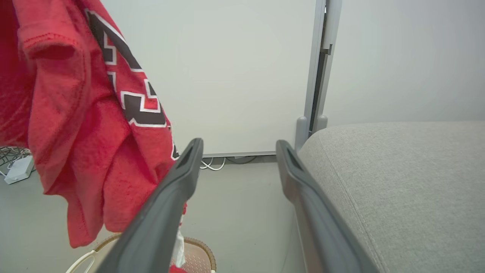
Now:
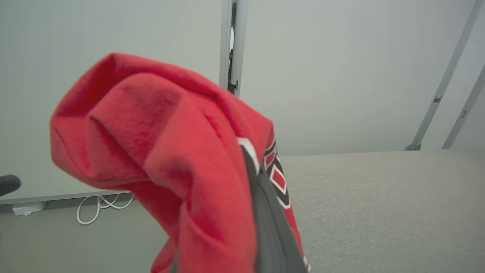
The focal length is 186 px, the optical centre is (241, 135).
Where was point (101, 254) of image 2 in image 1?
[205, 204]
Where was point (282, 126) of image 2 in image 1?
[379, 94]
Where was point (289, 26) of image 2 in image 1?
out of view
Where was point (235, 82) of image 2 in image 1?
[329, 46]
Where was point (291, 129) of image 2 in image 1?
[390, 97]
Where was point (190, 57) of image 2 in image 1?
[284, 23]
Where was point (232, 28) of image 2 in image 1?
out of view
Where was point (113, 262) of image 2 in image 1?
[216, 211]
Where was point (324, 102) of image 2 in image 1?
[436, 64]
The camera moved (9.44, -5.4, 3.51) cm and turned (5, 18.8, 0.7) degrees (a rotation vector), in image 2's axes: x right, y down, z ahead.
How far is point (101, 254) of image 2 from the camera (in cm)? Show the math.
Match in image 1: (205, 204)
Lens distortion: too large to triangulate
Depth by eye ≈ 55.6 cm
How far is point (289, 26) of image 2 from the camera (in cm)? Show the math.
Match in image 1: out of view, so can't triangulate
Depth by eye ≈ 61.9 cm
